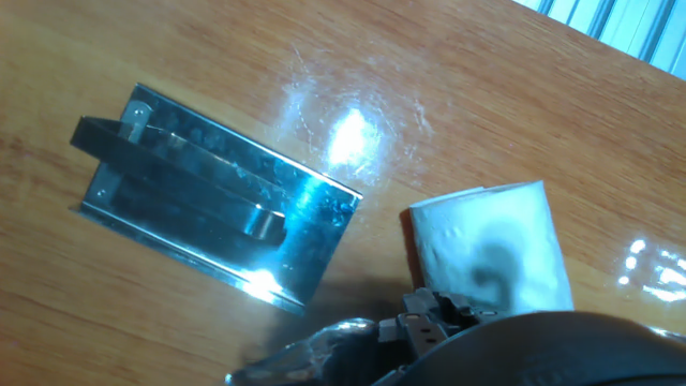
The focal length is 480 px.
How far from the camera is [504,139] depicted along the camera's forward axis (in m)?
0.37

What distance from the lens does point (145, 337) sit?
14.14 inches

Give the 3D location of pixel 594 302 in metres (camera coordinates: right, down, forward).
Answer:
(0.188, 0.082, 0.375)

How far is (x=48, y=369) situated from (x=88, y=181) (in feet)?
0.46

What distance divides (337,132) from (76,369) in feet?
0.85

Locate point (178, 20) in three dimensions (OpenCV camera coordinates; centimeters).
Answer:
(-12.8, -13.1, 36.4)

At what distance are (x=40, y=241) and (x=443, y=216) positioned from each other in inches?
11.43

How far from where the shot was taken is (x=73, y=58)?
0.36 metres

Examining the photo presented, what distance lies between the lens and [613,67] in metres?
0.38

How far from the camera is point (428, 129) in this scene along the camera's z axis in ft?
1.22

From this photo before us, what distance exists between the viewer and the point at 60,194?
0.36 m

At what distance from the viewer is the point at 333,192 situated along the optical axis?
0.37 metres

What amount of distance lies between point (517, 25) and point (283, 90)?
7.38 inches

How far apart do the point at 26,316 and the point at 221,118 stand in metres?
0.20

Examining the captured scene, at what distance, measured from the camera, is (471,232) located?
0.29 metres

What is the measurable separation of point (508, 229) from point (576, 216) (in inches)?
4.71

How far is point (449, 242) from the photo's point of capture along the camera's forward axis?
0.30m

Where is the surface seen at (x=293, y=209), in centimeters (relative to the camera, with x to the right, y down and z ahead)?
(-4.3, 1.0, 36.3)
